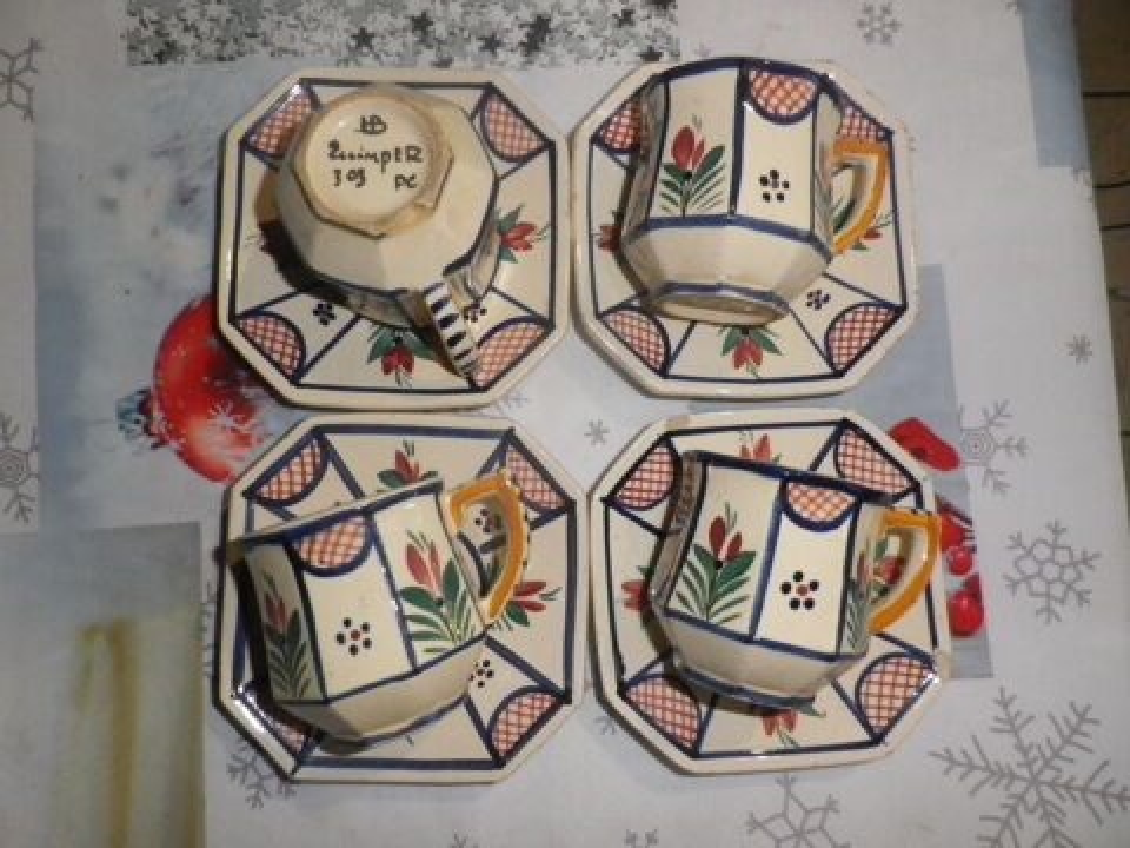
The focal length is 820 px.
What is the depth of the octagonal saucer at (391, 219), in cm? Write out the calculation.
Endpoints: (216, 234), (571, 236)
Physical size ≈ 14.7 cm
Apparent size = √((571 − 216)² + (236 − 234)²) = 355 px
Distance = focal length × physical size / apparent size = 820 × 14.7 / 355 = 34.0 cm
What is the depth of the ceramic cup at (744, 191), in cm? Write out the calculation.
Endpoints: (731, 57), (731, 326)
Physical size ≈ 10.1 cm
Apparent size = 326 − 57 = 269 px
Distance = focal length × physical size / apparent size = 820 × 10.1 / 269 = 30.8 cm
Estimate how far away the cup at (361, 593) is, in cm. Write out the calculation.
Endpoints: (255, 620), (528, 540)
Physical size ≈ 10.1 cm
Apparent size = √((528 − 255)² + (620 − 540)²) = 284 px
Distance = focal length × physical size / apparent size = 820 × 10.1 / 284 = 29.2 cm
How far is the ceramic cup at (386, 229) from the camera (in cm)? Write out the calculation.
Endpoints: (452, 102), (454, 371)
Physical size ≈ 9.8 cm
Apparent size = √((454 − 452)² + (371 − 102)²) = 269 px
Distance = focal length × physical size / apparent size = 820 × 9.8 / 269 = 29.9 cm
